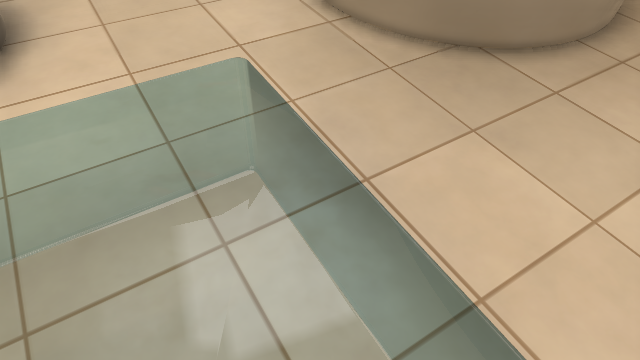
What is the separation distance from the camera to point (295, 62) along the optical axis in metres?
0.58

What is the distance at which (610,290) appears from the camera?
1.147 ft

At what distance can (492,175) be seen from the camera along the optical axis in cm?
44.0

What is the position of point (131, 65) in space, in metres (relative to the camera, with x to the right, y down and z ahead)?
(-0.261, -0.158, 0.564)

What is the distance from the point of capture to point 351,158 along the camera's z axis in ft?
1.48

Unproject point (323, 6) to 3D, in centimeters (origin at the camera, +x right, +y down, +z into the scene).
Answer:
(0.6, -30.3, 71.2)

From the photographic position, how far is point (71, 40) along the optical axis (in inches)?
23.80

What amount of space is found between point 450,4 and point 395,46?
0.10m

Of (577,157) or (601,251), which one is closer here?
(601,251)

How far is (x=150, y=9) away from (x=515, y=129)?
597 millimetres

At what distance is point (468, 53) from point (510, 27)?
67 millimetres

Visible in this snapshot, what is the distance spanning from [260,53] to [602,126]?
1.517 ft

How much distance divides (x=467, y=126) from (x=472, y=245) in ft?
0.58

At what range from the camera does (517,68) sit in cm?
59.2

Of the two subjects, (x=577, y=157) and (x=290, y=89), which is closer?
(x=577, y=157)

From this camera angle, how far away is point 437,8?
1.956ft

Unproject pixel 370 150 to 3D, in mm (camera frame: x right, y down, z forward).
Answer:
(57, -33, 461)

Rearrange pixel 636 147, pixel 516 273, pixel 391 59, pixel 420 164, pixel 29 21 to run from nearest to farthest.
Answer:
pixel 516 273
pixel 420 164
pixel 636 147
pixel 391 59
pixel 29 21

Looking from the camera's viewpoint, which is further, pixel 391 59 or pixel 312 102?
pixel 391 59

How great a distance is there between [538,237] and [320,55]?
38.0 cm

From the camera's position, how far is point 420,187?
16.72 inches

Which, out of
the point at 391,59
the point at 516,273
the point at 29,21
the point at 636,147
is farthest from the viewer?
the point at 29,21

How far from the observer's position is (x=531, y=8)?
1.902 ft
